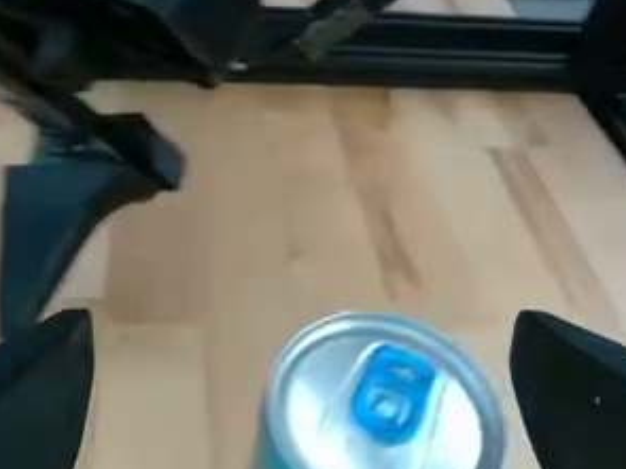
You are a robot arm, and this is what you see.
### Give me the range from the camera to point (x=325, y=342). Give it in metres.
Approximately 0.16 m

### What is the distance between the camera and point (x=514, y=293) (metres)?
Approximately 0.37 m

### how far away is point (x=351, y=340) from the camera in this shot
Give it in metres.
Approximately 0.16 m

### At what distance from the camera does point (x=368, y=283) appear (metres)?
Approximately 0.36 m

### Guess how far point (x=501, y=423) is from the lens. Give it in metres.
Approximately 0.15 m

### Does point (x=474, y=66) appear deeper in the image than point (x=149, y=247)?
Yes

